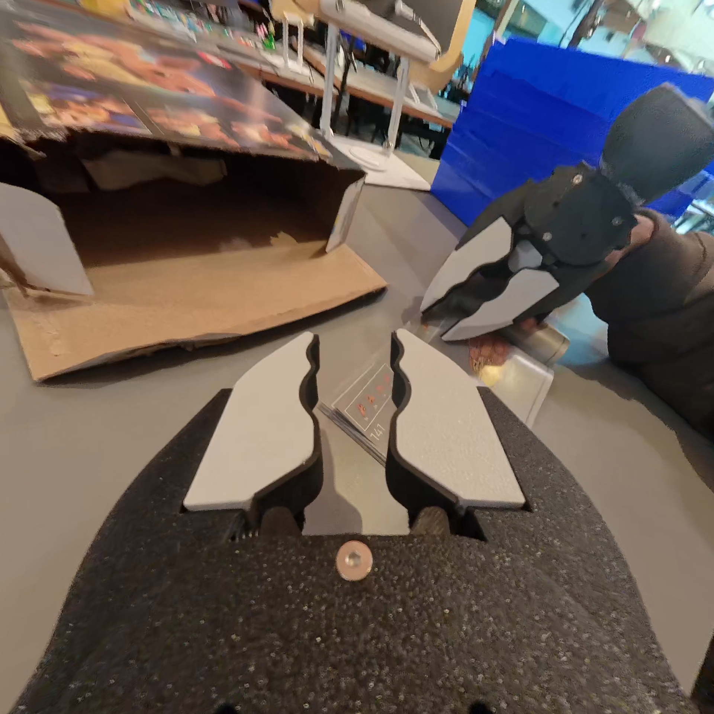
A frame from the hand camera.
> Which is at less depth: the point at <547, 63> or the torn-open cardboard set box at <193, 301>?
the torn-open cardboard set box at <193, 301>
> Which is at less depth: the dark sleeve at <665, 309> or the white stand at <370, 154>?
the dark sleeve
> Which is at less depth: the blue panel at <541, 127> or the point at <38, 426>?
the point at <38, 426>
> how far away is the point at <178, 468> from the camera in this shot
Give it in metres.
0.069 m
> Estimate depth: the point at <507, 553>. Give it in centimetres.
5.4 cm
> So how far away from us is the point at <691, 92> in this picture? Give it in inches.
10.6 in
